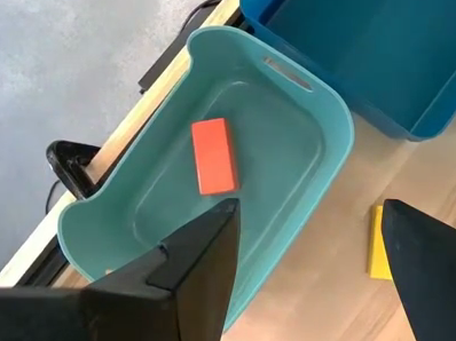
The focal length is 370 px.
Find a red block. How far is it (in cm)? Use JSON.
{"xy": [212, 156], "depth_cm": 30.4}
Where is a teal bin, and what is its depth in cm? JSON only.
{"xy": [309, 161], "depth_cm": 32.7}
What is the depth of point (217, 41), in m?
0.280
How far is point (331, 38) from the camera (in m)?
0.340
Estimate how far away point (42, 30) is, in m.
1.268
